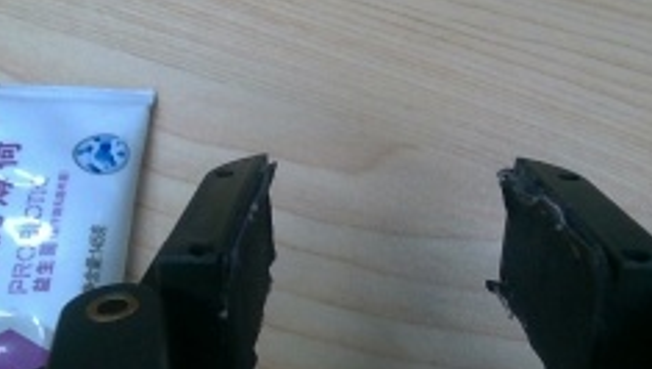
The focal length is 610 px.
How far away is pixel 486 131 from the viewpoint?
0.539ft

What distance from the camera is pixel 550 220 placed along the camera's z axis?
86 millimetres

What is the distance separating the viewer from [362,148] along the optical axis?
16.1 cm

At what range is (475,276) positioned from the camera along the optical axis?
0.489ft

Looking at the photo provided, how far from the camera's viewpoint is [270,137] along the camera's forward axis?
0.161 meters

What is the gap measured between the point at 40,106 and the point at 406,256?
9.9 cm

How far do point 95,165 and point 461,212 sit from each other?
91mm

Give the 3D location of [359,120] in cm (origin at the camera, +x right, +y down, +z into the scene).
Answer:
(0.9, -1.7, 16.4)

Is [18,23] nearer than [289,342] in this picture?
No

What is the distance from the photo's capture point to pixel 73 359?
6.2 cm

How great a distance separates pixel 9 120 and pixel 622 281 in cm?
13.8

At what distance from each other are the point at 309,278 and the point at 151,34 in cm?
8.4

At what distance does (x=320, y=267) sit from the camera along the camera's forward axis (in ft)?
0.486

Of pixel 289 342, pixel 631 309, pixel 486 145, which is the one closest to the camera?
pixel 631 309

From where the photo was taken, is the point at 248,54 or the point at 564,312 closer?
the point at 564,312

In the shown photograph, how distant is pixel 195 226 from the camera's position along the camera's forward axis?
82 mm

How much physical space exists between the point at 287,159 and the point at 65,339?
9.9 centimetres

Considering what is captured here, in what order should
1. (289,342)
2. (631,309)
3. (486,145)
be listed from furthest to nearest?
(486,145) > (289,342) > (631,309)

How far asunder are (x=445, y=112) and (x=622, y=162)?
0.050m

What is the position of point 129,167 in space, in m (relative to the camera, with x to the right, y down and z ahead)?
(-0.048, -0.004, 0.147)

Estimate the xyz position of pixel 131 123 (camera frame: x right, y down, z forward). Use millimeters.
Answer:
(-50, -16, 154)

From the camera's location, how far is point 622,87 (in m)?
0.171

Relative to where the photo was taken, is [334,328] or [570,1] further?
[570,1]
